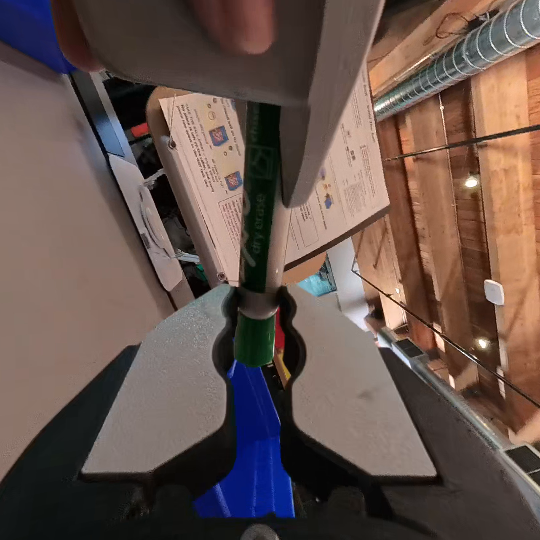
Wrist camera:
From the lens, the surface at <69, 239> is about 33 centimetres away.
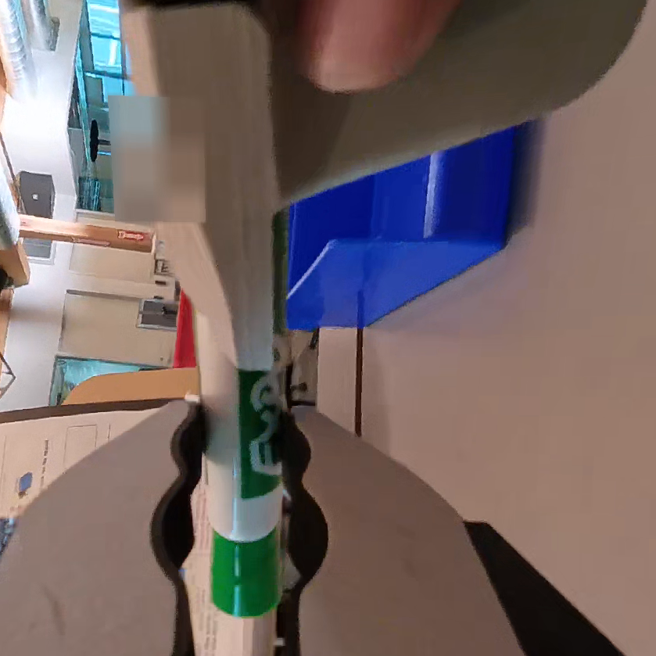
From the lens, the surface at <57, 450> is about 58 centimetres away.
